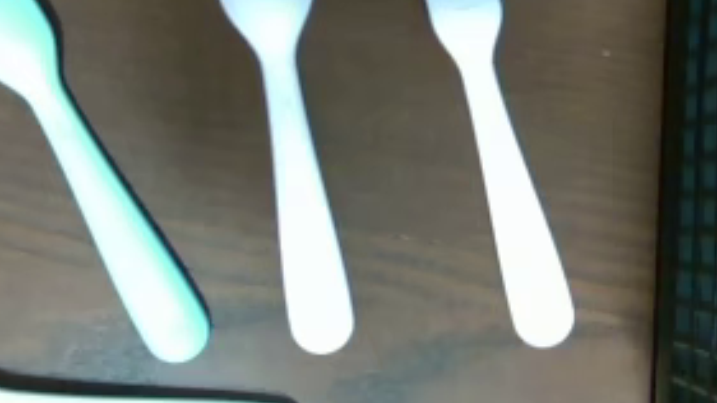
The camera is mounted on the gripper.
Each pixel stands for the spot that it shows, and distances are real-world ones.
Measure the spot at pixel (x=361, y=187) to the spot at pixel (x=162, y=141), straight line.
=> Approx. 7.1 cm
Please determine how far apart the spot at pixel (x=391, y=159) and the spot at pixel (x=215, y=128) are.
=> Approx. 6.3 cm
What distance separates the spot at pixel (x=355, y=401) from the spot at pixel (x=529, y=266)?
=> Approx. 7.8 cm
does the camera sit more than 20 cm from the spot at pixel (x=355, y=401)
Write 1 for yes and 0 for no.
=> 1
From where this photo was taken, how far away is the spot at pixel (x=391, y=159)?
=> Approx. 29.5 cm
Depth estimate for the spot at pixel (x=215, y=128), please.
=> Approx. 28.7 cm
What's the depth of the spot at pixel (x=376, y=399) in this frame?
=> Approx. 29.2 cm
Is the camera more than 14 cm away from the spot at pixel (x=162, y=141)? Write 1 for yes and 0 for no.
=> 1
